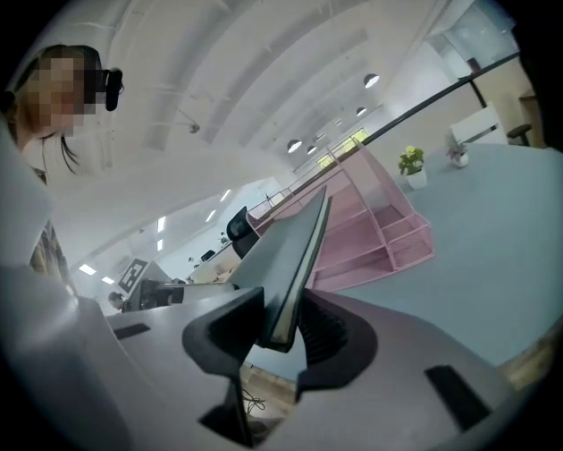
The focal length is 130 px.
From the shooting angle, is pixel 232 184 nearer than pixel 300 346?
No

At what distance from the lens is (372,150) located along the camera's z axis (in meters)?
0.573

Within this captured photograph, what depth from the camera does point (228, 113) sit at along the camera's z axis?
2.657 meters

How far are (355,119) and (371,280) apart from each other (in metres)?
6.620

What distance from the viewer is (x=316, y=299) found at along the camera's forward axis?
7.7 cm

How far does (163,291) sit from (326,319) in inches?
6.46

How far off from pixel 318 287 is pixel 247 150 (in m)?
4.951

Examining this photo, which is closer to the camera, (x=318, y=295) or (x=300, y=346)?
(x=318, y=295)

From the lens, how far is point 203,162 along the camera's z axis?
2.976 meters

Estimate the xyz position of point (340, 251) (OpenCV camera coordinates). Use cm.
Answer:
(19.5, 8.7, 41.9)

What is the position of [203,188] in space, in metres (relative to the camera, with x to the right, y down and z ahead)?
(-1.885, -0.890, 2.921)

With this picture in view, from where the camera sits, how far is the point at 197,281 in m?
1.324

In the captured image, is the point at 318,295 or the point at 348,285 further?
the point at 348,285

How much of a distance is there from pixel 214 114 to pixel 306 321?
155.31 inches

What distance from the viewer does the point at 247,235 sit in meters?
1.041

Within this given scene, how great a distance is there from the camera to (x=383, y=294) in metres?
0.207

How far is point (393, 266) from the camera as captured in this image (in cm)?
21.9
